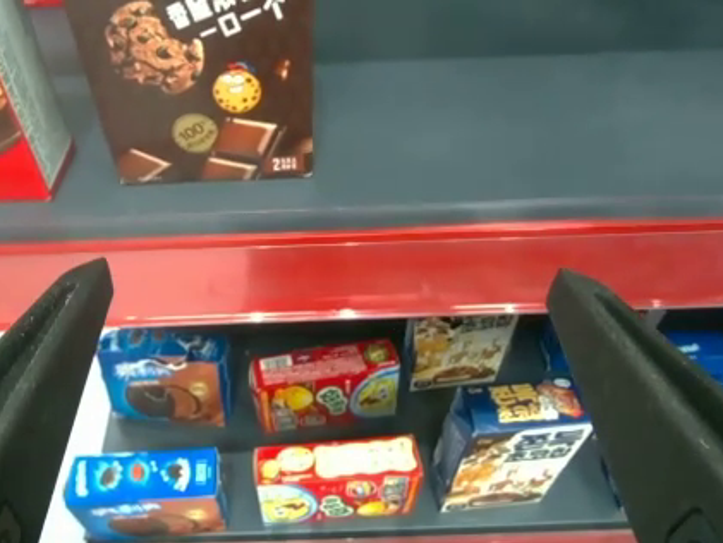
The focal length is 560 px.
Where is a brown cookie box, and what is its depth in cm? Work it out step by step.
Location: (157, 62)
Endpoints: (93, 91), (311, 91)
Apparent size = 311 - 93 = 218 px
True size ~ 8.6 cm
Distance = focal length * true size / apparent size = 560 * 8.6 / 218 = 22.1 cm
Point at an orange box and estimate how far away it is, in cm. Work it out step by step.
Location: (340, 480)
Endpoints: (257, 486), (423, 473)
Apparent size = sqrt((423 - 257)**2 + (486 - 473)**2) = 167 px
True size ~ 14.0 cm
Distance = focal length * true size / apparent size = 560 * 14.0 / 167 = 46.9 cm
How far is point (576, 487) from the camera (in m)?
0.53
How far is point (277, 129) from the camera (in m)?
0.24
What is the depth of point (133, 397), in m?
0.57
